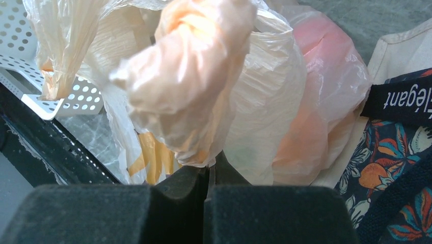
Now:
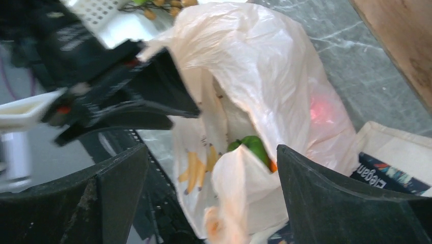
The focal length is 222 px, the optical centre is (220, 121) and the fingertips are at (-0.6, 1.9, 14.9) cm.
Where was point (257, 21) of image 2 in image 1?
out of view
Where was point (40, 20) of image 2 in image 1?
out of view
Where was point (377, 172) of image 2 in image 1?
[421, 83]
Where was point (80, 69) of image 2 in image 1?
out of view
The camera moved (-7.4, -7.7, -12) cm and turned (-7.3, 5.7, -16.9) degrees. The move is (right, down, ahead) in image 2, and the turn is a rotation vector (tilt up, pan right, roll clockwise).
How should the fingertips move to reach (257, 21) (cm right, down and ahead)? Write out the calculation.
In image 1: out of view, so can't triangulate
Depth by eye: about 29.4 cm
Right of the camera: about 4.9 cm
Down from the camera: about -13.4 cm
Offset = (right, down, depth) - fingertips = (4.9, -13.4, 29.4) - (-0.6, 1.9, 14.9) = (5.5, -15.3, 14.5) cm
Would closing now pinch that exact spot? no
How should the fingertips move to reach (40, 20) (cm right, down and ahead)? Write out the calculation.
In image 1: out of view, so can't triangulate
Depth by eye: about 16.0 cm
Right of the camera: about -13.1 cm
Down from the camera: about -7.4 cm
Offset = (right, down, depth) - fingertips = (-13.1, -7.4, 16.0) - (-0.6, 1.9, 14.9) = (-12.5, -9.3, 1.1) cm
Would closing now pinch that exact spot? no
